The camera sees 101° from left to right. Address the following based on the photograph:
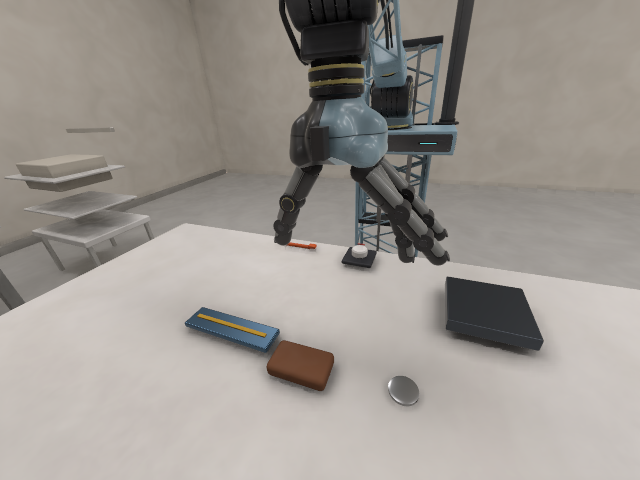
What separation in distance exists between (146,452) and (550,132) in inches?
174.84

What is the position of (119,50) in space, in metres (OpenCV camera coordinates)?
(-2.514, -2.376, 3.298)

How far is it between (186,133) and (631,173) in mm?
6069

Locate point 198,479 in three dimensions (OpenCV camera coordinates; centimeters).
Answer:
(-14.5, 28.5, 31.3)

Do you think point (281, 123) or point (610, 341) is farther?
point (281, 123)

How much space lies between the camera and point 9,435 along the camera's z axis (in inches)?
14.47

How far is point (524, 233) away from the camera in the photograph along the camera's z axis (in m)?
2.419

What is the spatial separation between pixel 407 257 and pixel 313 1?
0.280m

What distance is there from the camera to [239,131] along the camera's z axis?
4.779 meters

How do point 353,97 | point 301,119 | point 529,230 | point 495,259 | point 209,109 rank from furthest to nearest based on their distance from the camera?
point 209,109 > point 529,230 > point 495,259 > point 301,119 > point 353,97

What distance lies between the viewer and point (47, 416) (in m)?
0.388

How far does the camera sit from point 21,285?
208.9 centimetres

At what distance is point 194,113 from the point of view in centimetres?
443.3

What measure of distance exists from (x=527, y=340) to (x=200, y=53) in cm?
564.2

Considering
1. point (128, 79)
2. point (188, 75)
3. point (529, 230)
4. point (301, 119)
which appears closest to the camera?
point (301, 119)

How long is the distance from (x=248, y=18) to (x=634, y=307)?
16.600 ft

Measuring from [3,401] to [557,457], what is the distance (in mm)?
786

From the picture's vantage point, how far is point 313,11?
240 millimetres

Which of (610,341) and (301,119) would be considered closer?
(301,119)

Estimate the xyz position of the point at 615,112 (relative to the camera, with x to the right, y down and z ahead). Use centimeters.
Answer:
(327.0, -141.1, 291.1)

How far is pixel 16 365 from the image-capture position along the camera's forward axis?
1.546ft

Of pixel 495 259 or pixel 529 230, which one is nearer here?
pixel 495 259

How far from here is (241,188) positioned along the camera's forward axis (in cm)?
422.0
